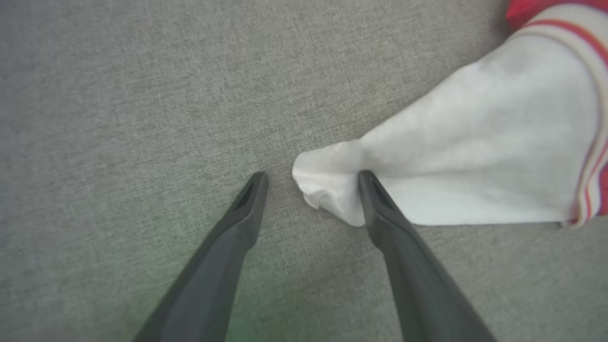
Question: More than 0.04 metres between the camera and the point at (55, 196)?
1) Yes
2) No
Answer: 1) Yes

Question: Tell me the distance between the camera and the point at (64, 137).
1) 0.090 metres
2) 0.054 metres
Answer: 1) 0.090 metres

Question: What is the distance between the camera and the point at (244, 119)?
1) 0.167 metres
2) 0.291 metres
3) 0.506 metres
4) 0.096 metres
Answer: 4) 0.096 metres

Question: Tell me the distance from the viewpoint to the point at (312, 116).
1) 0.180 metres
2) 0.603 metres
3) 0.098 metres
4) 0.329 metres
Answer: 3) 0.098 metres

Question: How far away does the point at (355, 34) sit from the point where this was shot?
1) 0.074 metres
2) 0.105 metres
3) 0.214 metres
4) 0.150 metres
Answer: 2) 0.105 metres

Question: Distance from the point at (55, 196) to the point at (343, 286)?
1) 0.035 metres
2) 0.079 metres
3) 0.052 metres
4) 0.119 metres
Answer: 4) 0.119 metres

